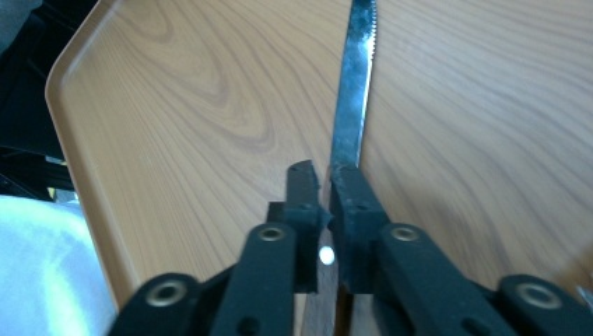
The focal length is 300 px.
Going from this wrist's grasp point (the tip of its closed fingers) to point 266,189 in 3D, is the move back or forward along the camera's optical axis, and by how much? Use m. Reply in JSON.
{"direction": "forward", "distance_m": 0.041}

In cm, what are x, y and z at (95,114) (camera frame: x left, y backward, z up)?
(16.7, -25.3, 4.6)

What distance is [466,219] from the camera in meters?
0.111

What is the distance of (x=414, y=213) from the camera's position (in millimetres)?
119

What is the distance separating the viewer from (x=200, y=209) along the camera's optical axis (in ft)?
0.561

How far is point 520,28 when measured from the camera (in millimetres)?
120

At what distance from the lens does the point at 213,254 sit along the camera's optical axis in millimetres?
159

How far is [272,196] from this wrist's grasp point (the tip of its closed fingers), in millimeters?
44

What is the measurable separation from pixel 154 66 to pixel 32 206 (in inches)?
5.05

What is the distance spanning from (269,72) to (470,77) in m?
0.102

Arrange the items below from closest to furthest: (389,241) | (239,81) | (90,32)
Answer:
(389,241) → (239,81) → (90,32)

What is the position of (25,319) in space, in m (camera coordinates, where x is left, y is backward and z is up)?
(0.137, -0.154, -0.077)

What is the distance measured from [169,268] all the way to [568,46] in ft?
0.680

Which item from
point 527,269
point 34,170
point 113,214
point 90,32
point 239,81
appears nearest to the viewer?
point 527,269

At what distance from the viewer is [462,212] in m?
0.112

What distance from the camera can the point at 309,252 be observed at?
0.076 m

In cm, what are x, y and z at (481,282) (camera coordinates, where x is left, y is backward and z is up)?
(-6.4, -10.3, -3.9)

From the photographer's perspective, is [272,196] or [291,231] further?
[272,196]

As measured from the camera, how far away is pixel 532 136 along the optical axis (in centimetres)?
10.8

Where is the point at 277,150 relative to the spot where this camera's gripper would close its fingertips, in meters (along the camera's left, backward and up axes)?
(0.018, -0.044, 0.017)

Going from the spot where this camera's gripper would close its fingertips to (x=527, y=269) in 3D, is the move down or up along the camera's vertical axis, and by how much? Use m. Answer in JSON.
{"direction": "down", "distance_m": 0.025}

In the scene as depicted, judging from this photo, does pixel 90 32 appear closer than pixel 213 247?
No

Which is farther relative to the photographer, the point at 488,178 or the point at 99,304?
the point at 99,304

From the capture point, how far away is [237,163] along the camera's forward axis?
16.7 cm

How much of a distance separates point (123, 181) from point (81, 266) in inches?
2.33

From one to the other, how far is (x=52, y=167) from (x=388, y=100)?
1.584 metres
